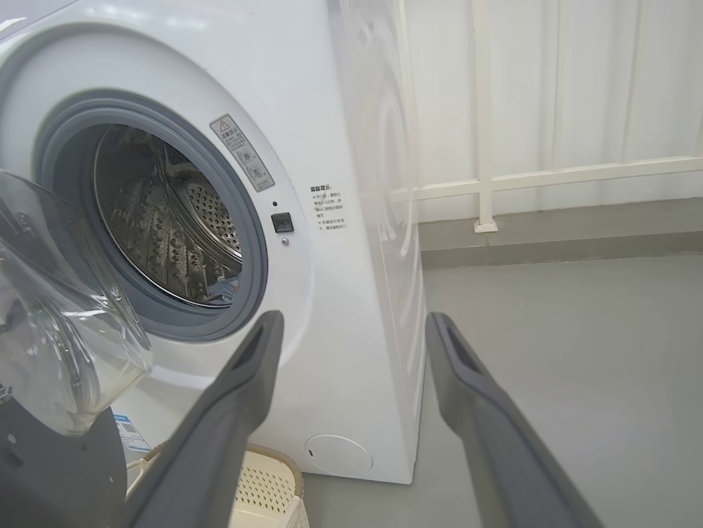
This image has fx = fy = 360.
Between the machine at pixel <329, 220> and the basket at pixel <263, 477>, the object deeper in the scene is the basket.
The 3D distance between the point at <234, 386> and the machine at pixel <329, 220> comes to 290 mm.
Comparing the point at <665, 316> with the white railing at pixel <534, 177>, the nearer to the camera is the point at <665, 316>.
